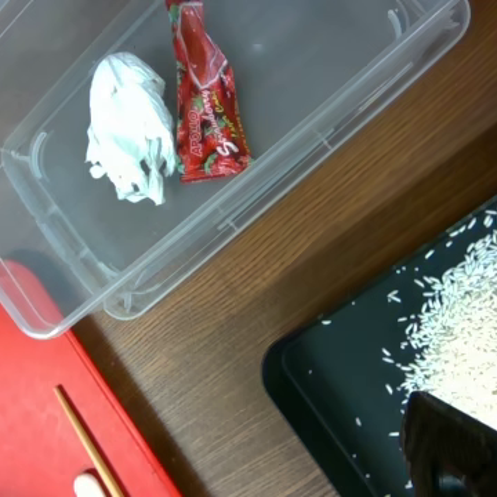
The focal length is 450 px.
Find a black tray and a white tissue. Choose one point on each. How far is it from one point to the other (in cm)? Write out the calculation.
Black tray: pixel (326, 372), depth ≈ 30.5 cm
White tissue: pixel (130, 123), depth ≈ 31.9 cm
Offset in the image plane ≈ 22.0 cm
Depth offset = 31.9 - 30.5 = 1.4 cm
Straight-line distance = √(offset in the image plane² + depth offset²) = √(22.0² + 1.4²) = 22.0 cm
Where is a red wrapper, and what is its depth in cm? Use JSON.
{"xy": [213, 149], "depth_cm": 31.1}
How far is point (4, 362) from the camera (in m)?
0.38
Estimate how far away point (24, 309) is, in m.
0.26
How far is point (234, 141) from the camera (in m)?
0.31
